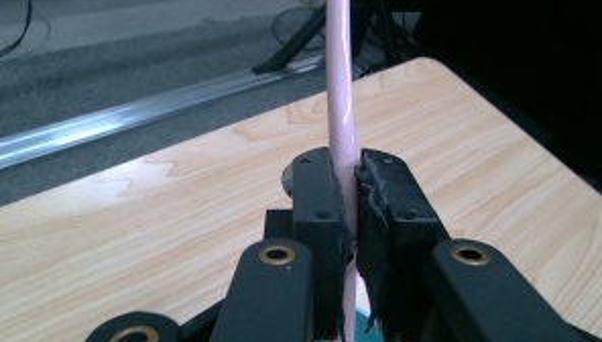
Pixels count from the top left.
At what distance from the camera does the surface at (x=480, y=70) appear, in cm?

120.2 cm

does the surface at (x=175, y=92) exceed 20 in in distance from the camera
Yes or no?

yes

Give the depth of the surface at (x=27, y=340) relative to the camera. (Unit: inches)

9.6 in

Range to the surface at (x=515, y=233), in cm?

37.8 cm

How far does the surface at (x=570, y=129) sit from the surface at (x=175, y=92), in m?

1.032 m

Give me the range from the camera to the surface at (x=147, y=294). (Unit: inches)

10.9 in

